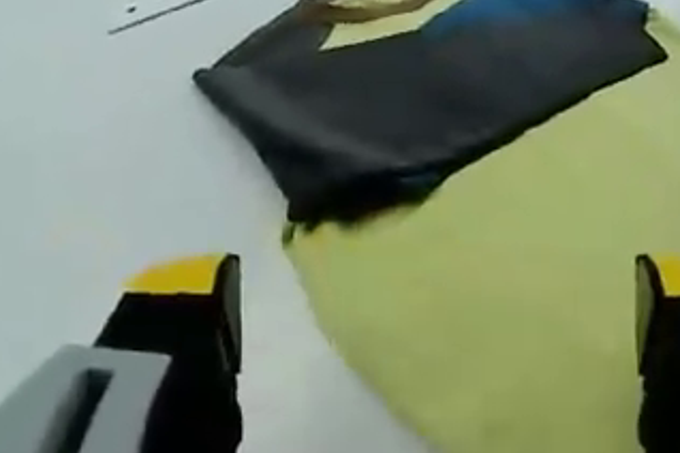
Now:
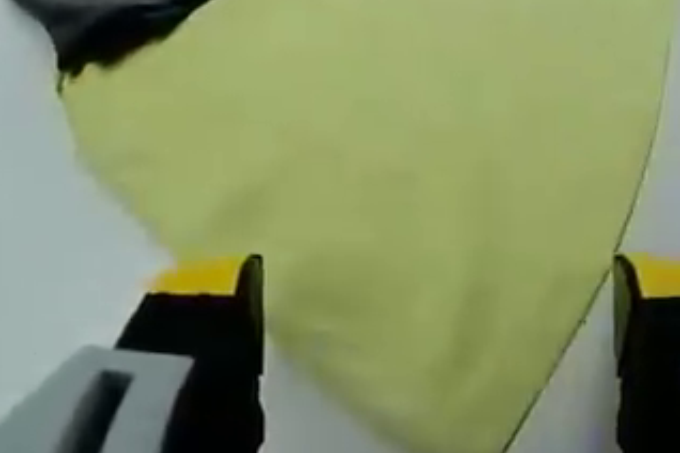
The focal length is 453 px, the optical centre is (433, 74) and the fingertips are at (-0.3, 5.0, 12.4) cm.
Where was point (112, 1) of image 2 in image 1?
[350, 149]
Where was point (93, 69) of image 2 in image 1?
[332, 228]
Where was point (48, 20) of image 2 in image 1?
[261, 144]
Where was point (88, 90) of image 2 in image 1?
[327, 252]
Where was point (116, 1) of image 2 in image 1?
[357, 151]
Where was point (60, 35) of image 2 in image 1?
[291, 177]
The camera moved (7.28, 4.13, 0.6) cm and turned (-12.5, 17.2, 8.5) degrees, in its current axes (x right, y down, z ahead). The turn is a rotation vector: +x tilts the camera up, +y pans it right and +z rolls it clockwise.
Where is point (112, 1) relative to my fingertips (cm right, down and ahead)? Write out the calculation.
Same point in image 1: (350, 149)
Lens distortion: too large to triangulate
Depth by eye: about 20.1 cm
Right of the camera: about -17.7 cm
Down from the camera: about -4.0 cm
Offset = (right, down, depth) - fingertips = (-17.7, -4.0, 20.1) - (-0.3, 5.0, 12.4) = (-17.4, -9.0, 7.7) cm
Would closing now pinch that exact spot? no
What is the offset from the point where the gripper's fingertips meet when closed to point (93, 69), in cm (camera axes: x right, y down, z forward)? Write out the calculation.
Same point in image 1: (332, 228)
Lens distortion: too large to triangulate
Depth by eye: about 17.9 cm
Right of the camera: about -17.0 cm
Down from the camera: about -0.2 cm
Offset = (right, down, depth) - fingertips = (-17.0, -0.2, 17.9) - (-0.3, 5.0, 12.4) = (-16.7, -5.2, 5.5) cm
Would closing now pinch that exact spot? no
